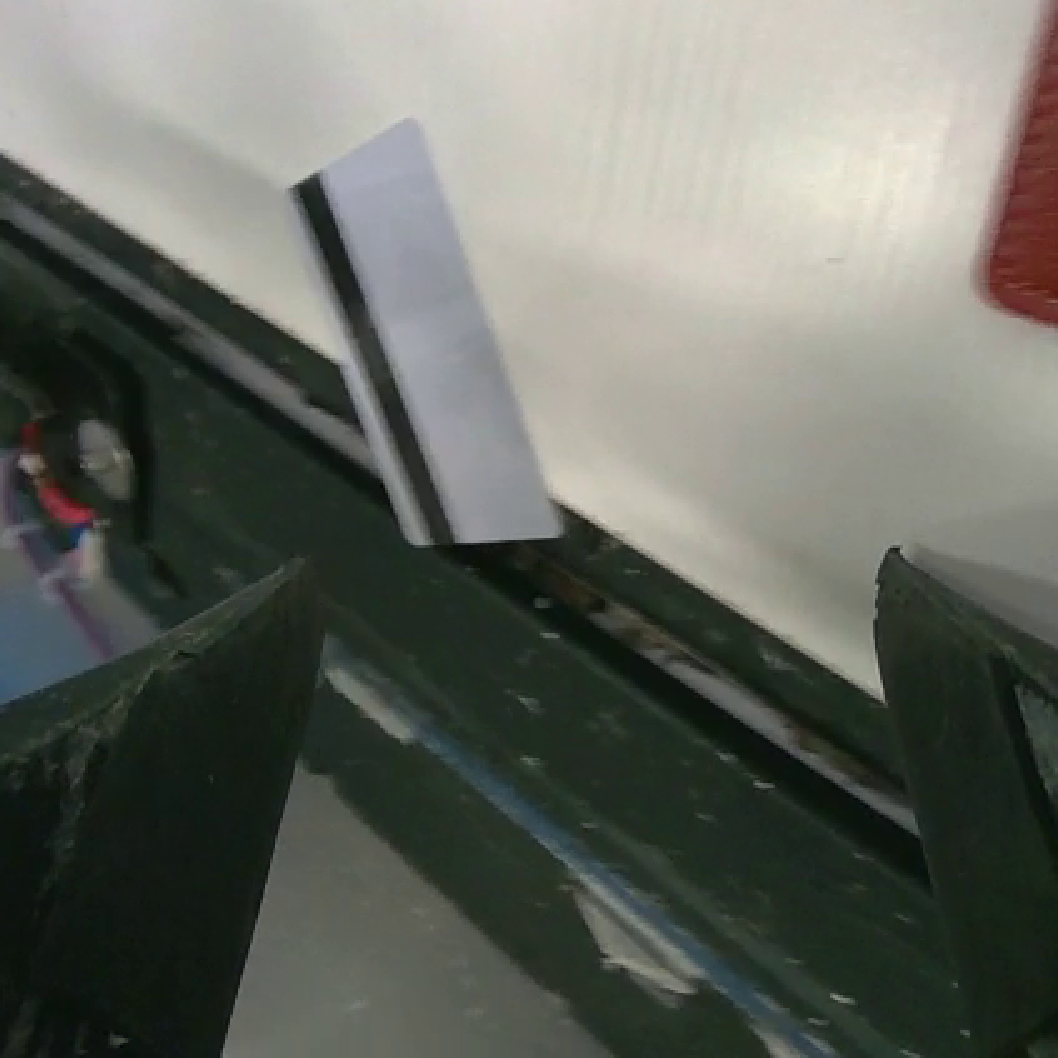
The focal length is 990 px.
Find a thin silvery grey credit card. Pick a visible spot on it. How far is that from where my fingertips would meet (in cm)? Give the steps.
Where the fingertips would meet: pixel (596, 593), depth ~ 14.9 cm
Thin silvery grey credit card: pixel (426, 376), depth ~ 20.8 cm
Ahead = object depth - fingertip depth = 20.8 - 14.9 = 5.9 cm
Right of the fingertips ~ -3.9 cm
Down from the fingertips ~ -3.8 cm
Straight-line distance = sqrt(ahead**2 + right**2 + down**2) = sqrt(5.9**2 + (-3.9)**2 + (-3.8)**2) = 8.0 cm
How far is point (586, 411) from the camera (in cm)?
18.1
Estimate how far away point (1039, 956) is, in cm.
9.1
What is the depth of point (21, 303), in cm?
14.4
